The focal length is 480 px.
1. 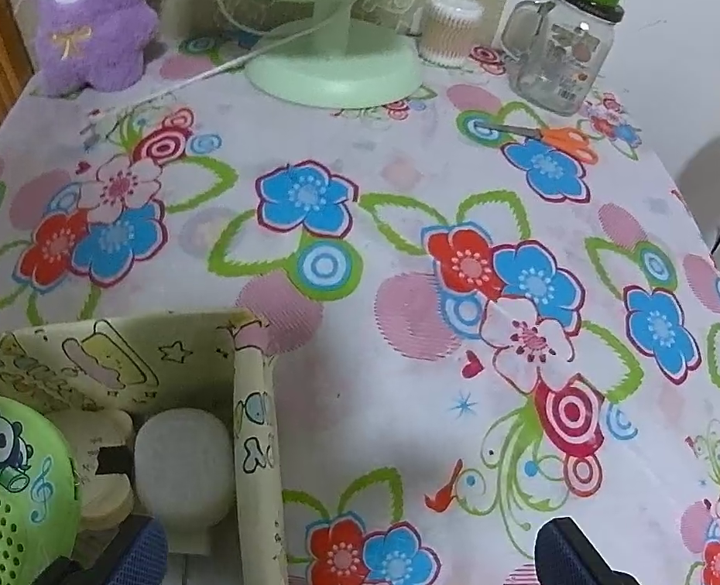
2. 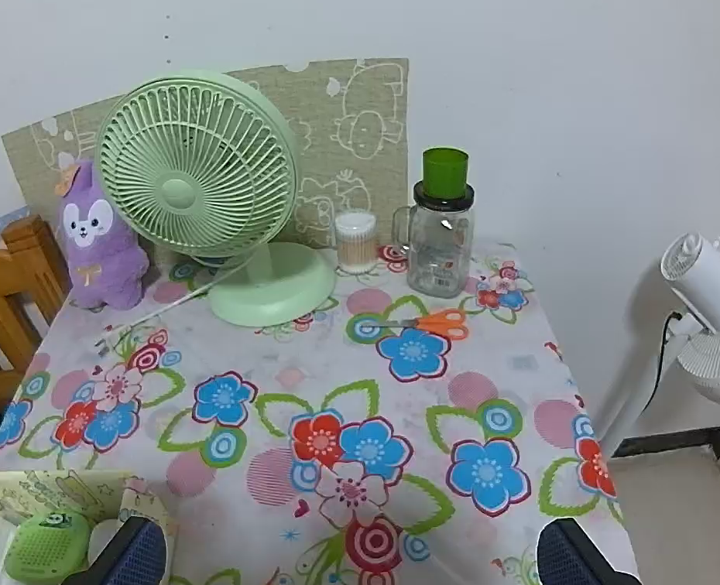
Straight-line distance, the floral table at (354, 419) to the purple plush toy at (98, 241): 42.5 centimeters.
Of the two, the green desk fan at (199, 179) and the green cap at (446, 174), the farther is the green cap.
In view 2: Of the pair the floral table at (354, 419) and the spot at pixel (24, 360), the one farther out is the spot at pixel (24, 360).
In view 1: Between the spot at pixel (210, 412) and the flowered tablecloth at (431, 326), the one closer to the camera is the spot at pixel (210, 412).
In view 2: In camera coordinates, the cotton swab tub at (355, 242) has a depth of 63.8 centimeters.
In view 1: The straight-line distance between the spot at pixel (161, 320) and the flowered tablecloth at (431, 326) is 17.2 centimeters.
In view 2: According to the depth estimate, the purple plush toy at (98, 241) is 58.6 centimeters from the camera.
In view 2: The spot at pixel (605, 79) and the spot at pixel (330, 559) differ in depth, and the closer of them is the spot at pixel (330, 559).
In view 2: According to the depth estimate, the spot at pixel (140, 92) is 38.5 centimeters from the camera.
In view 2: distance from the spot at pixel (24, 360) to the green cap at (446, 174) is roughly 84.1 centimeters
